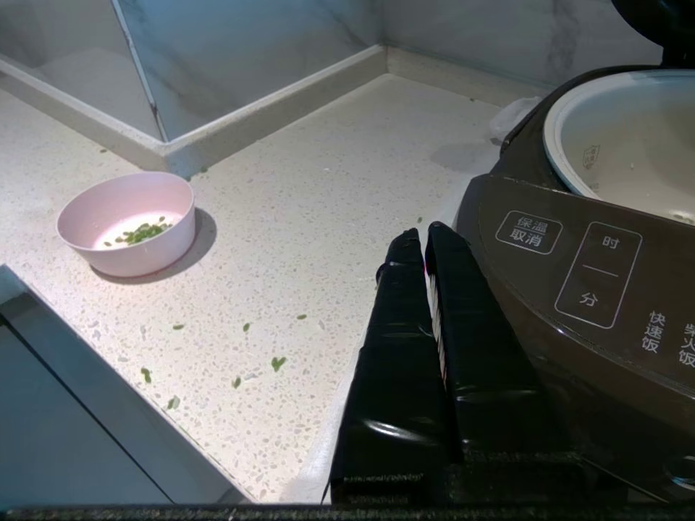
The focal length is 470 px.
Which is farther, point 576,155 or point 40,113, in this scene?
point 40,113

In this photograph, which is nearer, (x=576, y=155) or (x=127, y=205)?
(x=576, y=155)

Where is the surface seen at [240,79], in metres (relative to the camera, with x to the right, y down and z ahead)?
(-0.126, -0.218, 0.578)

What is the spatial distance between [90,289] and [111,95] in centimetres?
24.6

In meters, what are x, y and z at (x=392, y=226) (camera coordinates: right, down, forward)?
(0.047, -0.035, 0.478)

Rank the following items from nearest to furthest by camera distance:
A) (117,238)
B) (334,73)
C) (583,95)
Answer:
(583,95)
(117,238)
(334,73)

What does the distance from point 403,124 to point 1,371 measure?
1.806ft

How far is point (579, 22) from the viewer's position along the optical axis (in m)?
0.549

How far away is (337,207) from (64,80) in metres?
0.402

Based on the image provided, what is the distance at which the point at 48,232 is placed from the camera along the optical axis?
1.662 feet

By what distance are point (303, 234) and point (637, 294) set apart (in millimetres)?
363

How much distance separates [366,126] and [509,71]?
219mm

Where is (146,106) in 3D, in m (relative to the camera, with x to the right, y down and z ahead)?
(-0.211, -0.163, 0.518)

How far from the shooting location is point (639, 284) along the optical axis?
0.494 feet

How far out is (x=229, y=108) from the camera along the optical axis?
22.91 inches

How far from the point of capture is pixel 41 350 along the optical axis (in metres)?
0.562

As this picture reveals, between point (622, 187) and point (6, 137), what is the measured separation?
2.432ft

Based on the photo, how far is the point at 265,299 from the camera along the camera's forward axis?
419mm

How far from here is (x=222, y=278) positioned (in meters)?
0.442

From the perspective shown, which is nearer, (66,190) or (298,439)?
(298,439)

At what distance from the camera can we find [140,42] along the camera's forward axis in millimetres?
475

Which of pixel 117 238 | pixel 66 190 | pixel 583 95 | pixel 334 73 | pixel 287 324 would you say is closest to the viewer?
pixel 583 95

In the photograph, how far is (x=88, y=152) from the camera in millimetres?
619
